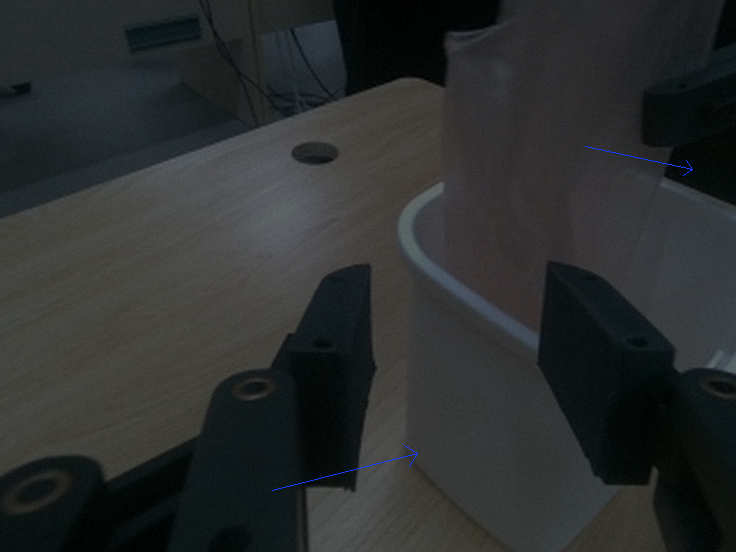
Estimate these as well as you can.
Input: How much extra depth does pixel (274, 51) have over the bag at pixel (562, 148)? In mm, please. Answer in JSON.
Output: {"result_mm": 1665}
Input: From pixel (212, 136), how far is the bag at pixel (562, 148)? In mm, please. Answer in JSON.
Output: {"result_mm": 1717}
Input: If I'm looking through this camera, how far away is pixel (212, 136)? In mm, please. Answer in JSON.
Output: {"result_mm": 1726}
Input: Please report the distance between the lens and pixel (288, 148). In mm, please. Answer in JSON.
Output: {"result_mm": 539}
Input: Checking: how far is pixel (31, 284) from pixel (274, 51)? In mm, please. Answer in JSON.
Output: {"result_mm": 1676}
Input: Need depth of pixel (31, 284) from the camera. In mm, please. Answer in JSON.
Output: {"result_mm": 378}
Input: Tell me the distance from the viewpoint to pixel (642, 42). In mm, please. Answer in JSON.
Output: {"result_mm": 156}
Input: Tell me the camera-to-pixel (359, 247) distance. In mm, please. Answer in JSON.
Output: {"result_mm": 418}
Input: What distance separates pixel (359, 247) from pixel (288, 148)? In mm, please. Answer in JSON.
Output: {"result_mm": 182}
